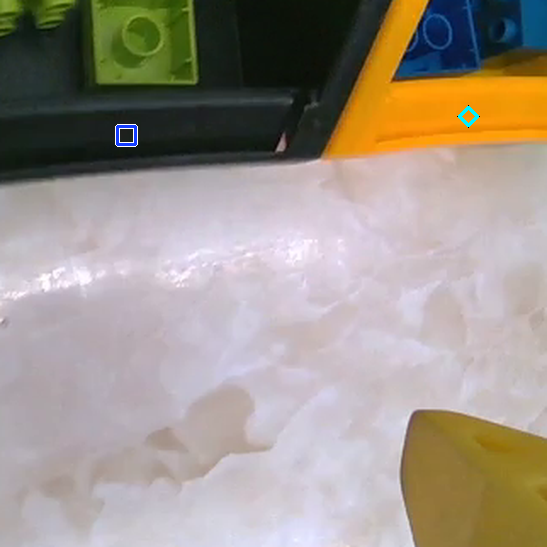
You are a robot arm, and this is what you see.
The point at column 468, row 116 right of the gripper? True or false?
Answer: True
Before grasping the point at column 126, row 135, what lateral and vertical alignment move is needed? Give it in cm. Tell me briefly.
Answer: The offset is 1.8 cm left and 0.6 cm up.
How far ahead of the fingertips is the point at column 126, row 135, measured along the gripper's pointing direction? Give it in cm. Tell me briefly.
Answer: Roughly 10.5 cm ahead of the tips.
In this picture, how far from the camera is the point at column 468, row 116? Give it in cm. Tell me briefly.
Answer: Estimated at 22.6 cm.
